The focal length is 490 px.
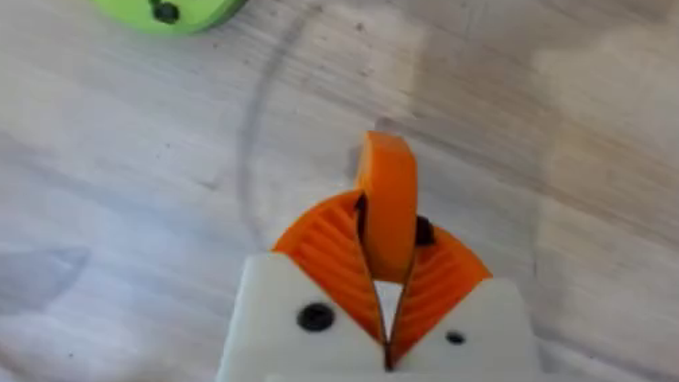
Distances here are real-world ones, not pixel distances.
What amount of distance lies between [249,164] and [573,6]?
192 millimetres

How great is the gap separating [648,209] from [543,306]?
0.086m

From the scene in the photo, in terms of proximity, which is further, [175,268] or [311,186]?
[175,268]

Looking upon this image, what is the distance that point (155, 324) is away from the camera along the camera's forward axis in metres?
0.334

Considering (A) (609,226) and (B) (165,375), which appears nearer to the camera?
(A) (609,226)

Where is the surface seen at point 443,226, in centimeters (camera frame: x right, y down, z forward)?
(6.3, 2.1, 29.1)

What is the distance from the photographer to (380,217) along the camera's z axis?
18.4 cm

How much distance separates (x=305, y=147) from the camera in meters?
0.281

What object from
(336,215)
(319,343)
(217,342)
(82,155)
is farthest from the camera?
(217,342)

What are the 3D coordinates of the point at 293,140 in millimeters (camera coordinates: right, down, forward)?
(-26, -28, 281)

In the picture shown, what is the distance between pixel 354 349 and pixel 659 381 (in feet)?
0.957

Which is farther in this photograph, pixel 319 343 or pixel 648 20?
pixel 648 20

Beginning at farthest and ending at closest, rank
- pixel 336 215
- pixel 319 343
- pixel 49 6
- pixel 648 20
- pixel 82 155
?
pixel 82 155, pixel 49 6, pixel 648 20, pixel 336 215, pixel 319 343

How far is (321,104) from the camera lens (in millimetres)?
272

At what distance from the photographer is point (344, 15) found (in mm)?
254

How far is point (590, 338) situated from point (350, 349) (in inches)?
9.56

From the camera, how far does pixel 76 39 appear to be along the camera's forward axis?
0.272 m

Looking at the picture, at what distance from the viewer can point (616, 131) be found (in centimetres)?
26.1

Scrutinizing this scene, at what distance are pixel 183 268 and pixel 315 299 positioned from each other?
0.190m

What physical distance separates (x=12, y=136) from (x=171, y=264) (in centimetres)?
11.3

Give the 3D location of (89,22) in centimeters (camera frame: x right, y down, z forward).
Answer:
(-12.9, -8.8, 26.8)

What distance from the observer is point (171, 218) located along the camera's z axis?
0.305 meters

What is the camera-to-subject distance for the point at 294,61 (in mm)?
265
